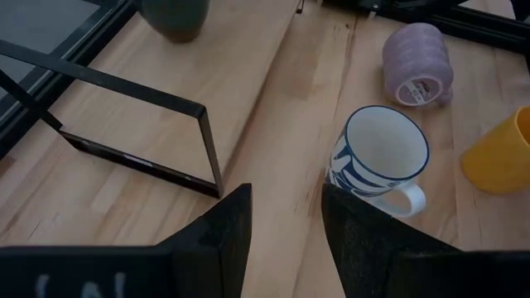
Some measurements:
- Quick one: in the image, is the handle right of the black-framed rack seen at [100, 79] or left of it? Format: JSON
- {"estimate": "right"}
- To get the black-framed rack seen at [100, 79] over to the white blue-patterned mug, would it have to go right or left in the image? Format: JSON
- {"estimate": "right"}
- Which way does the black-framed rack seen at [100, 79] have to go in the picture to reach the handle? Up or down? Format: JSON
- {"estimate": "down"}
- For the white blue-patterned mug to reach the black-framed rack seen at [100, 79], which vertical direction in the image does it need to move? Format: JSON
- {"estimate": "up"}
